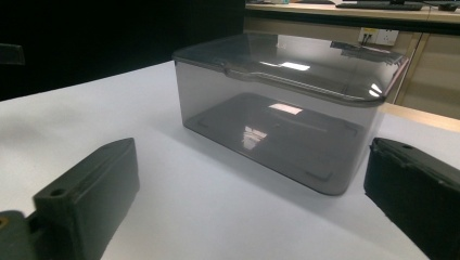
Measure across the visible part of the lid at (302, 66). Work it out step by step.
True span ~ 22.6 cm
Opposite edges: (190, 46), (393, 82)
Apparent span = sqrt((393 - 190)**2 + (82 - 46)**2) = 206 px
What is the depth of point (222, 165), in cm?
26.1
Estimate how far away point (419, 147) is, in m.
0.285
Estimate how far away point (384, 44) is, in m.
1.208
